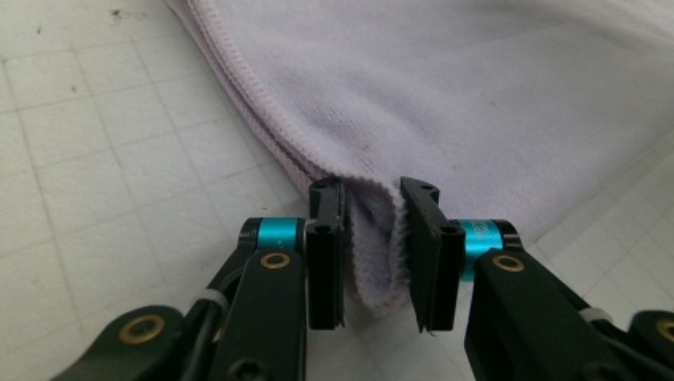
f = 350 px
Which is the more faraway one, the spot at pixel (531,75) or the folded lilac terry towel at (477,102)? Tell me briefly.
The spot at pixel (531,75) is the more distant one.
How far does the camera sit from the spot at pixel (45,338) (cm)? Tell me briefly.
About 7.7 cm from the camera.
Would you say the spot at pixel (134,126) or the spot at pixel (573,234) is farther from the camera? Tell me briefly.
The spot at pixel (573,234) is further.
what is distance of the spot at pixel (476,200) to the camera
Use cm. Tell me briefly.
Maybe 11.1 cm.
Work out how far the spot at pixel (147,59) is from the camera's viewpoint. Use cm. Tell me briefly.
Maybe 12.7 cm.
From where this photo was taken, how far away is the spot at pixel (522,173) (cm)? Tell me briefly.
Close to 12.7 cm.
